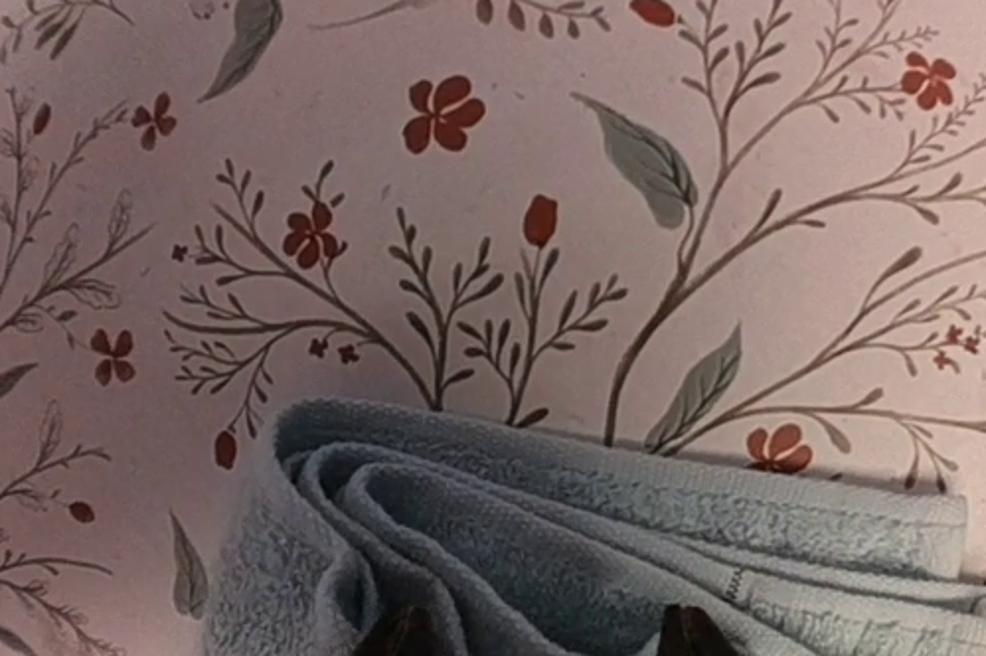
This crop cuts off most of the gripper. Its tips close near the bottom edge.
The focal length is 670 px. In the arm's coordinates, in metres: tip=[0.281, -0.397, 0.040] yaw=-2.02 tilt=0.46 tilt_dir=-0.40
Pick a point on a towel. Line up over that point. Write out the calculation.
Towel: at (546, 548)
Going straight down, the gripper lands at: (548, 591)
Offset right in the image ≈ 0.000 m
Offset up in the image ≈ 0.008 m
Image right, in the arm's axes = (cos(yaw), sin(yaw)) = (cos(-2.02), sin(-2.02)) = (-0.434, -0.901)
Image up, in the arm's axes = (-sin(yaw), cos(yaw)) = (0.901, -0.434)
Move = offset right * image right + offset up * image up = 0.000 * (-0.434, -0.901) + 0.008 * (0.901, -0.434) = (0.007, -0.003) m
Goal = tip + move = (0.281, -0.397) + (0.007, -0.003) = (0.288, -0.400) m
Length of the move = sqrt(0.007^2 + (-0.003)^2) = 0.008 m
Lined up already (within 0.02 m)? 0.008 < 0.02, so yes
